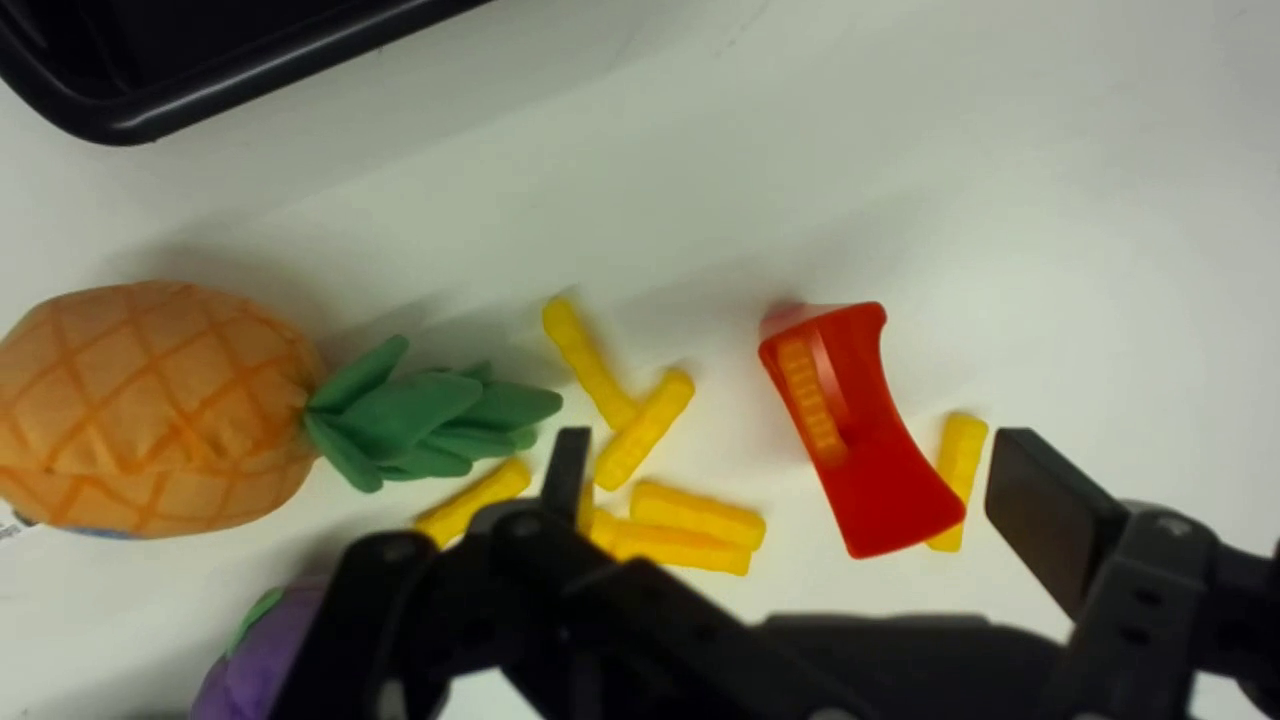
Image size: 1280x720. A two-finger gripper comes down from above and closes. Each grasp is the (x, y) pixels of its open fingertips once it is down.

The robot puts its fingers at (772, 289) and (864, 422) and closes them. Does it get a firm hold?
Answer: No

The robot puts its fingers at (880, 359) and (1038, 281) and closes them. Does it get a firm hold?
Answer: No

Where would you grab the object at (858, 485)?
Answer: [[760, 435], [906, 373]]

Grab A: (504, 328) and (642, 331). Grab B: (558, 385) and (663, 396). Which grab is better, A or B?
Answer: A

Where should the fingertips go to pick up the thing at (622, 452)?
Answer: [[578, 431], [643, 350]]

